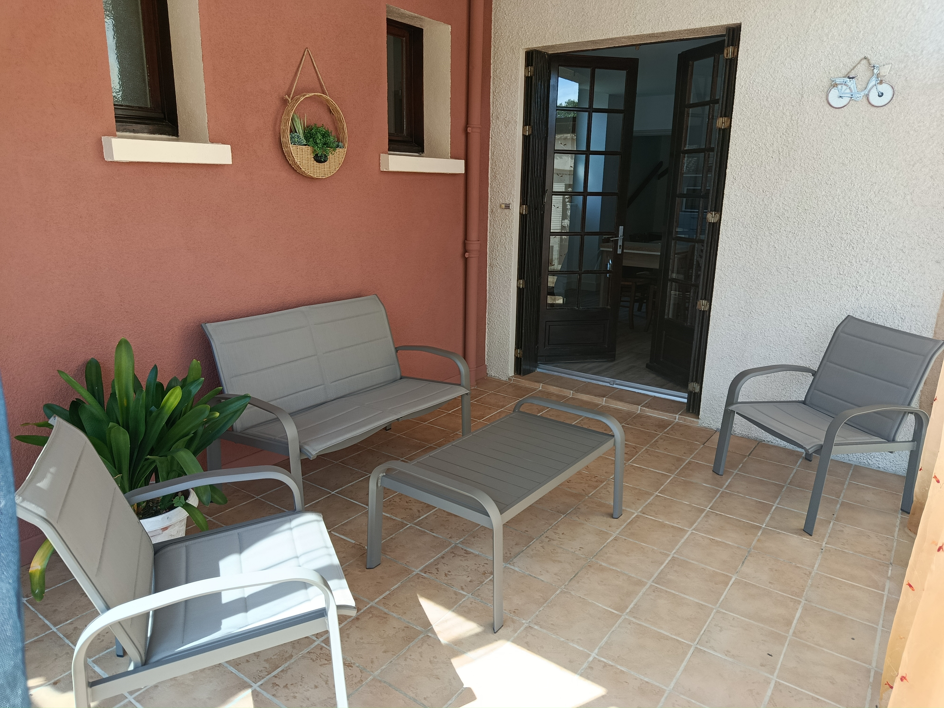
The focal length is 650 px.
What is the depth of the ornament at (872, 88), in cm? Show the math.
Opposite edges: (827, 92), (893, 89)
True span ≈ 33.4 cm
Span in the image = sqrt((893 - 827)^2 + (92 - 89)^2) = 66 px
Distance from the camera = focal length * true span / span in the image = 650 * 33.4 / 66 = 328.9 cm
